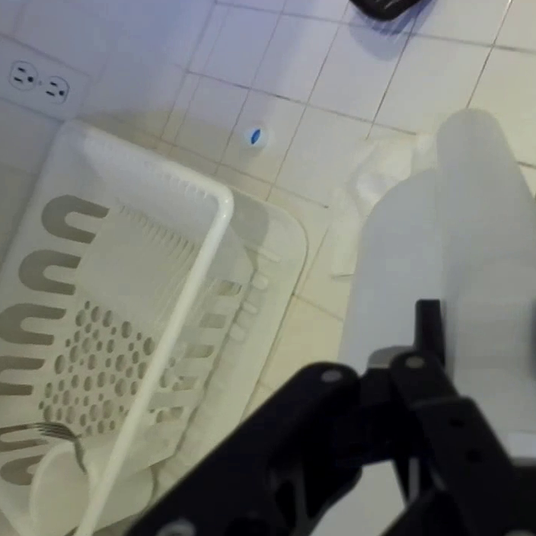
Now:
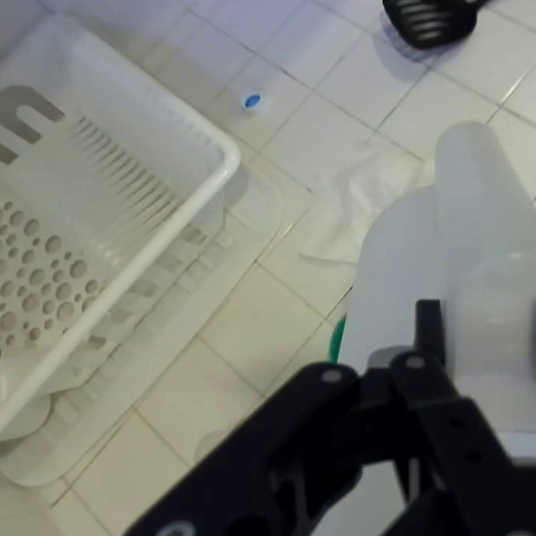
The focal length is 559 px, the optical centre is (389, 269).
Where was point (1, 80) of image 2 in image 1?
[41, 197]
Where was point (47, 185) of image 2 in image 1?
[109, 276]
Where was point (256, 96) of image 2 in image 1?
[258, 130]
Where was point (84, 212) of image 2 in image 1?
[141, 291]
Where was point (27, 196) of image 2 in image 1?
[97, 292]
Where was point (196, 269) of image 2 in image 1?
[242, 317]
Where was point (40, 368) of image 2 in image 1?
[118, 452]
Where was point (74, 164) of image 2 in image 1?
[124, 250]
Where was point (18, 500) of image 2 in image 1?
out of view
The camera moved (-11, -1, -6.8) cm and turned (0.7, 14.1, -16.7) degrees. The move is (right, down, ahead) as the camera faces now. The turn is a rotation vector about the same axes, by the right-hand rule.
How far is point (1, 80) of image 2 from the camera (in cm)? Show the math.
Match in image 1: (41, 197)
Lens distortion: small
With the camera's turn undone = (41, 197) rotated by (-0.7, -14.1, 16.7) degrees = (-140, 50)
Shift in x = -140 - 1 = -141 px
Pixels from centre = -140 - 389 = -529 px
Depth = (focal length * move right - pixels from centre * move ahead) / shift = (559 * (-11) - (-529) * (-6.8)) / (-141) = (-6149 - 3597.2) / (-141) = -9746.2 / (-141) = 69.1 cm
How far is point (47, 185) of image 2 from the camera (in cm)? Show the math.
Match in image 1: (109, 276)
Lens distortion: small
With the camera's turn undone = (109, 276) rotated by (-0.7, -14.1, 16.7) degrees = (-78, 167)
Shift in x = -78 - 47 = -125 px
Pixels from centre = -78 - 389 = -467 px
Depth = (focal length * move right - pixels from centre * move ahead) / shift = (559 * (-11) - (-467) * (-6.8)) / (-125) = (-6149 - 3175.6) / (-125) = -9324.6 / (-125) = 74.6 cm
